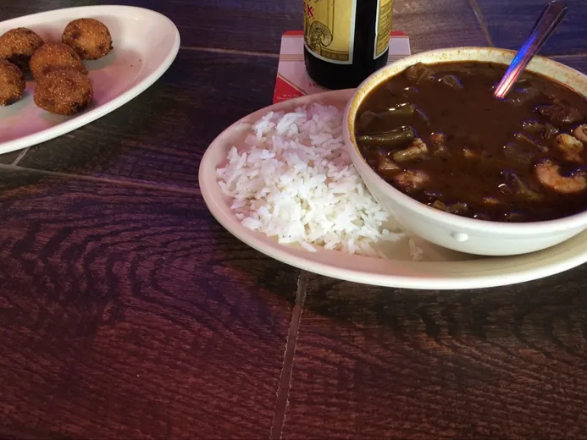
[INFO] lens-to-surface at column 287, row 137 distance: 515 mm
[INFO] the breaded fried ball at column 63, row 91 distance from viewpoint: 564 mm
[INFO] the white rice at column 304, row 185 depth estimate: 479 mm
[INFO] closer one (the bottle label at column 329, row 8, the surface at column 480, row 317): The surface at column 480, row 317
